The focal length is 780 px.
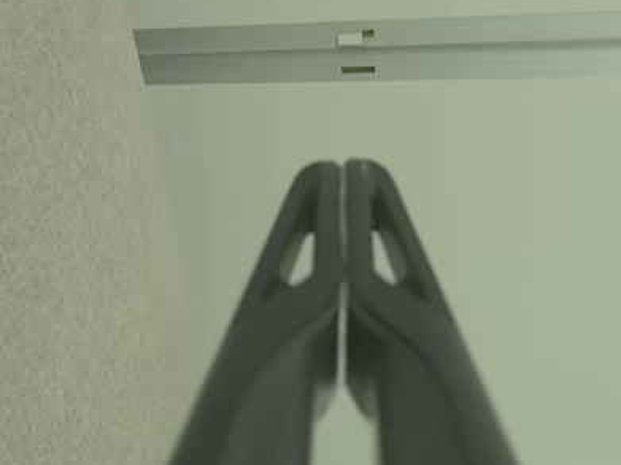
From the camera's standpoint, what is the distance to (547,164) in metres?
0.779

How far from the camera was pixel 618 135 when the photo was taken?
753mm

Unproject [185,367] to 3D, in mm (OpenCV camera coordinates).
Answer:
(-79, 84, 503)

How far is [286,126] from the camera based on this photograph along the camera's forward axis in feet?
2.550

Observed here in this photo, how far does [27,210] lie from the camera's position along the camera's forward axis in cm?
29.3

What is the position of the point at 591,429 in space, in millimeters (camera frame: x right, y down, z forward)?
(362, 251, 1020)

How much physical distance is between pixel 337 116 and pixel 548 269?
30.1cm

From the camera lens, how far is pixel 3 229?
0.274 meters

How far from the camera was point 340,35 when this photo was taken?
2.327ft

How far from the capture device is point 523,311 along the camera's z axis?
0.909 m

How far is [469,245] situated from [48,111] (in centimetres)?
61.7

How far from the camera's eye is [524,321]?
918 mm

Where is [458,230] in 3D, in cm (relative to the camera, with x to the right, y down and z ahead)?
(16.1, -0.3, 84.4)

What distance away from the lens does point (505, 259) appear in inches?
33.91
